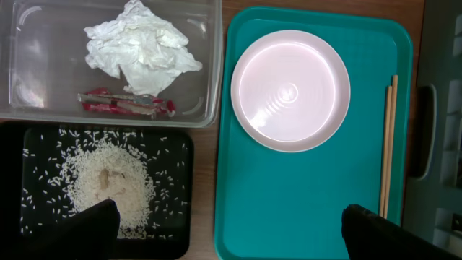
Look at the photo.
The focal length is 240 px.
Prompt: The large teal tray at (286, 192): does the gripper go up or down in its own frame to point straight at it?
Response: down

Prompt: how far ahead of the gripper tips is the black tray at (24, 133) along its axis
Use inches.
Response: 9.4 inches

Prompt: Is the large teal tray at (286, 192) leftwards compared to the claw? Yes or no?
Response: no

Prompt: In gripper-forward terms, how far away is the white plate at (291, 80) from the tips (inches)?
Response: 12.0 inches

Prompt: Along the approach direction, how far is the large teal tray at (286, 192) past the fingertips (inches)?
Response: 9.0 inches

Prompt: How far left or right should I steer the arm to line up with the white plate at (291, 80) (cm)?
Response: 9.6 centimeters right

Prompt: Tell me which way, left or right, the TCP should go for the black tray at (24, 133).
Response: left

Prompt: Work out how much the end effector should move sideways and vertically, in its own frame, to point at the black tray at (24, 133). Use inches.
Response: 12.2 inches left and 3.4 inches down

